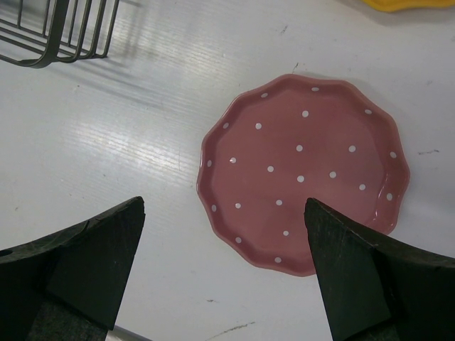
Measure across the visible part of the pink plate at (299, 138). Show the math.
Physical size: about 19.6 cm
Edge pixels: (210, 220), (393, 121)
Size in the image = sqrt((393 - 210)^2 + (220 - 121)^2) = 208 px
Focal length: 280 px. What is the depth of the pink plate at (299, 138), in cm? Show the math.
Depth = focal length * physical size / size in the image = 280 * 19.6 / 208 = 26.4 cm
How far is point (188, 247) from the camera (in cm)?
32.5
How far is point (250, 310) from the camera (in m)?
0.330
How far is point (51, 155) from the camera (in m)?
0.328
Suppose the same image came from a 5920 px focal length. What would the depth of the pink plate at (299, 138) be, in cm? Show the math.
Depth = focal length * physical size / size in the image = 5920 * 19.6 / 208 = 557.8 cm
